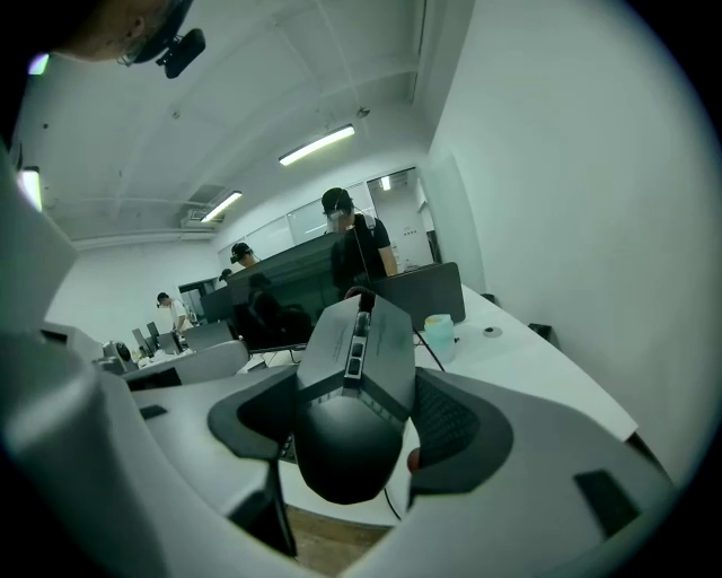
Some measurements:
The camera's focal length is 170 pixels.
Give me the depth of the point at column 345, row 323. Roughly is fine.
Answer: Approximately 11 cm
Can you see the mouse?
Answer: Yes
